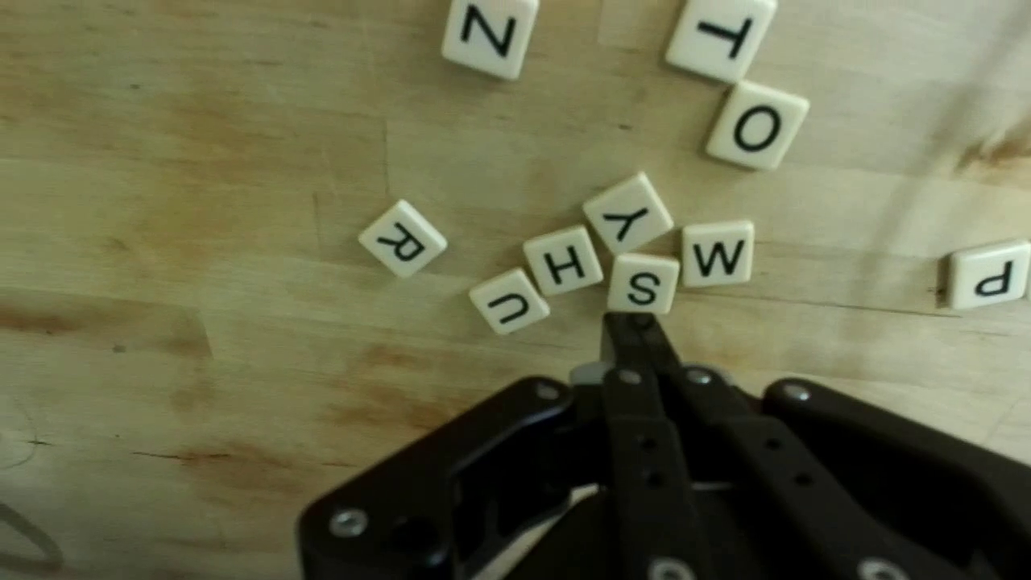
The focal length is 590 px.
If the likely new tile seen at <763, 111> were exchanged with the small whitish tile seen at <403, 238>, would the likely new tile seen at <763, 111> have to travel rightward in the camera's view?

no

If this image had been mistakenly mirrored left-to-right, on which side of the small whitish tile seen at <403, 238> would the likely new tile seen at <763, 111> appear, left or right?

left

